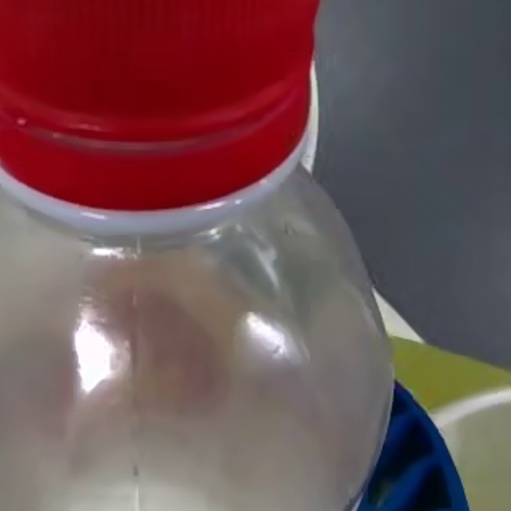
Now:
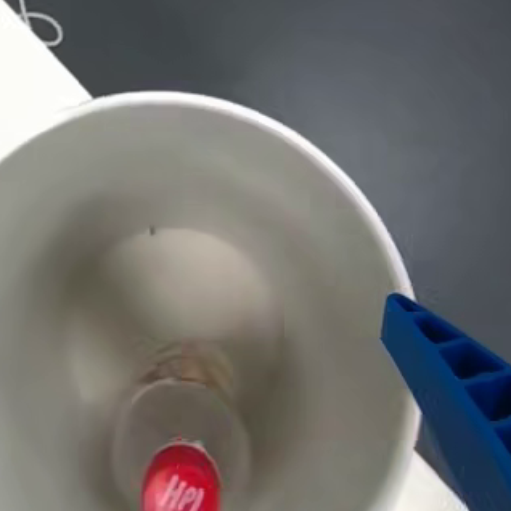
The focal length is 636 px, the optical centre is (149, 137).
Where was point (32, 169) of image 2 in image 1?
out of view
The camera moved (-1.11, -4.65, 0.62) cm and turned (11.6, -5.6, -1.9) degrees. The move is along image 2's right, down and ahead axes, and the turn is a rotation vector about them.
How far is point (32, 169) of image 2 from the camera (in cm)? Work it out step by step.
Same point in image 1: out of view, so can't triangulate
Depth ≈ 29.6 cm
